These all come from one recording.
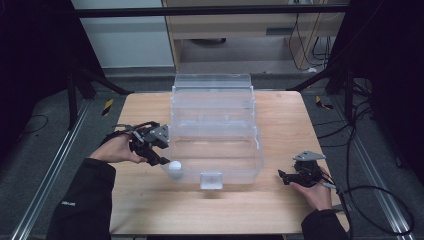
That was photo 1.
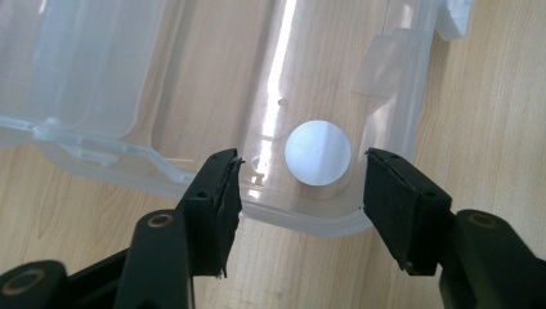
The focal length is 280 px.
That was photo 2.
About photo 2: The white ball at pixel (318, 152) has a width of 2 inches.
